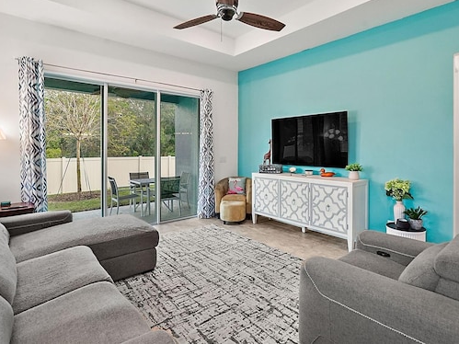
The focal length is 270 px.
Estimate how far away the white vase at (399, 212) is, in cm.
317.2
